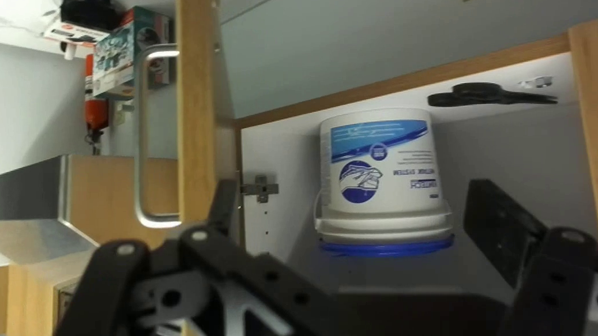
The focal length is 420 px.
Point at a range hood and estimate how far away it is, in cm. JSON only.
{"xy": [29, 199], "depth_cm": 58.4}
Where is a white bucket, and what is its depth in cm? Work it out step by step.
Location: (380, 169)
Edges: (320, 188), (439, 176)
Span in pixels = sqrt((439 - 320)^2 + (188 - 176)^2) = 120 px
True span ≈ 16.2 cm
Distance from the camera = focal length * true span / span in pixels = 420 * 16.2 / 120 = 56.7 cm
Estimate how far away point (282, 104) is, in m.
1.067
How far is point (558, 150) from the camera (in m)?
0.606
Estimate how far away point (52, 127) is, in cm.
170.5
